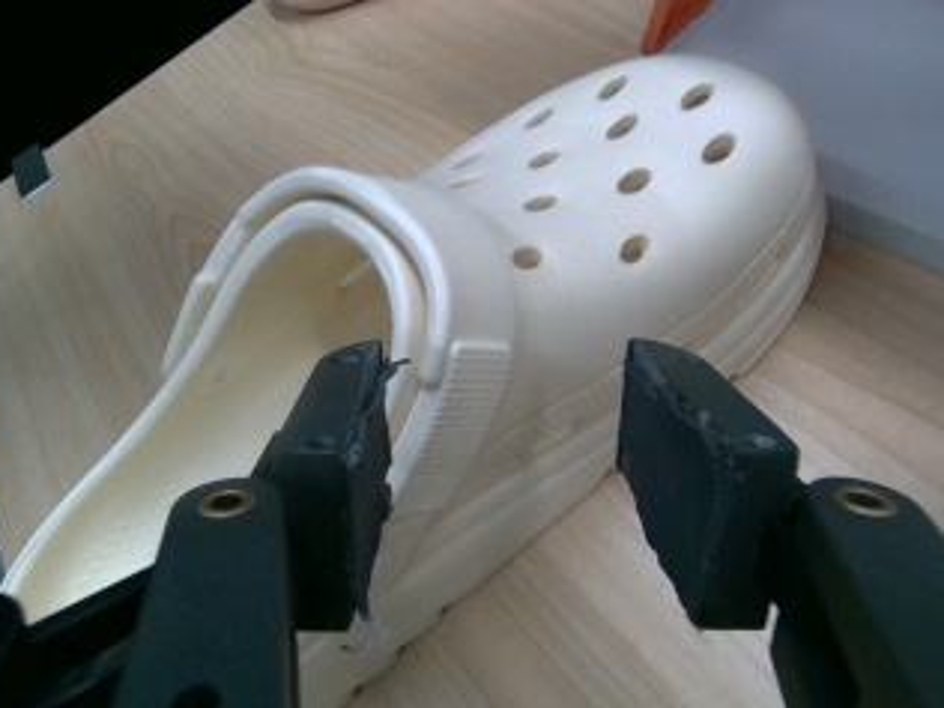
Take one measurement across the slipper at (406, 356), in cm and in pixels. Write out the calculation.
Real size ≈ 11.3 cm
Edge pixels: (266, 186), (546, 525)
Size in the image = √((546 - 266)² + (525 - 186)²) = 440 px
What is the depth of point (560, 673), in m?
0.166
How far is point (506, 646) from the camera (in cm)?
17.4
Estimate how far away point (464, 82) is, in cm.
30.8
